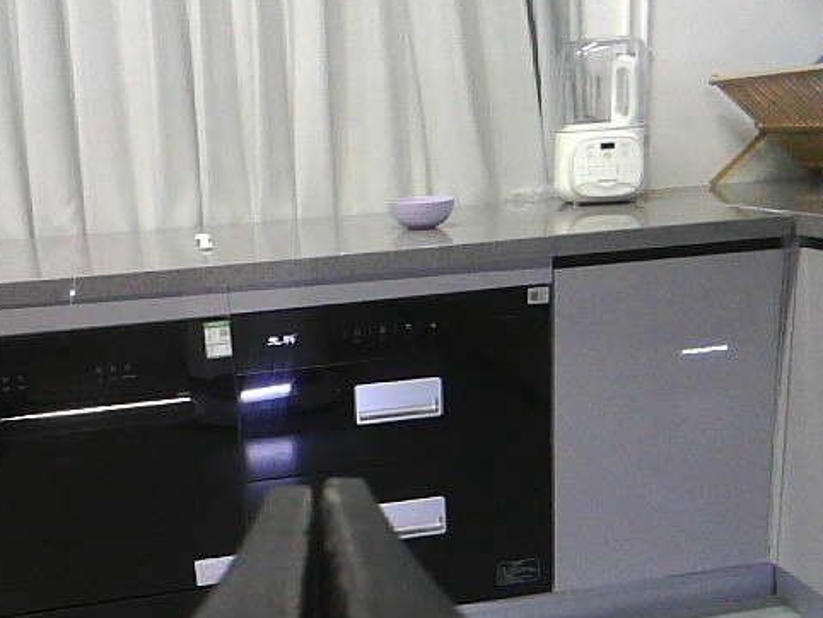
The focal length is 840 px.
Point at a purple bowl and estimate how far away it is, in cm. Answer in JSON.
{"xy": [424, 209], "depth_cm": 165.4}
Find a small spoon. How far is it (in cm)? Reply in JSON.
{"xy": [202, 239], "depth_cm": 169.4}
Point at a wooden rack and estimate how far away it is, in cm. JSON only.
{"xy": [799, 123], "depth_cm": 197.0}
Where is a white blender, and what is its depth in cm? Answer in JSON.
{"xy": [601, 123], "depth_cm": 189.8}
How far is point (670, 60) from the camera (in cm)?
211.0
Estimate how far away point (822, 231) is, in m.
1.50
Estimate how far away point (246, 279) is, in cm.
143.3
